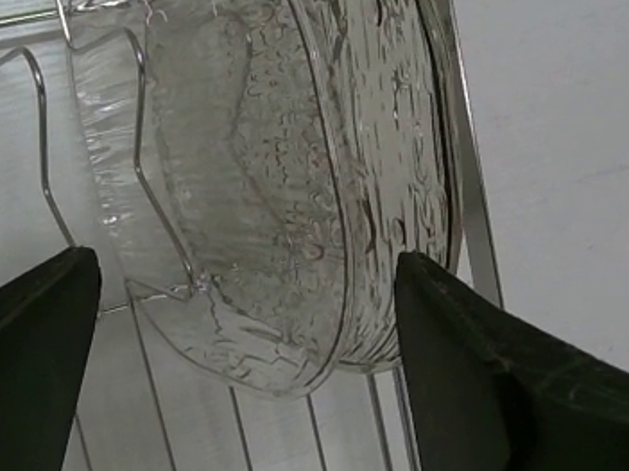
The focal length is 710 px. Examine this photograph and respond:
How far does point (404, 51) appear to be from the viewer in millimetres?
153

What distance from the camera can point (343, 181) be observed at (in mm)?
158

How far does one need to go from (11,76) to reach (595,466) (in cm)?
25.4

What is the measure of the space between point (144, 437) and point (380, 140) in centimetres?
19.7

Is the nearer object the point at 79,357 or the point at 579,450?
the point at 579,450

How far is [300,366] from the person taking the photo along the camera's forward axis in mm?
191

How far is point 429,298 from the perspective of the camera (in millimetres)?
116

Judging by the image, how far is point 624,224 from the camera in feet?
1.194

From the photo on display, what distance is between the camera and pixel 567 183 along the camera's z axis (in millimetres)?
349

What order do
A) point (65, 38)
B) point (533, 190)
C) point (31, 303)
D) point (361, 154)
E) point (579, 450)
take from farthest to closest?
point (533, 190), point (65, 38), point (361, 154), point (31, 303), point (579, 450)

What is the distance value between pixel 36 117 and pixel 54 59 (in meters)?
0.023

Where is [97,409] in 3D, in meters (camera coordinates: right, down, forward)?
(-0.090, 0.071, 0.290)

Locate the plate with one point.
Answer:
[262, 126]

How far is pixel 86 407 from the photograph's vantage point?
28.8cm

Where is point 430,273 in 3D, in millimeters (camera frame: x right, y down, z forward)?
(20, 7, 127)

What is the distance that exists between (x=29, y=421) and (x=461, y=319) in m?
0.068

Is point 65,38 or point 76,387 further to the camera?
point 65,38

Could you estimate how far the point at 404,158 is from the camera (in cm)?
15.8
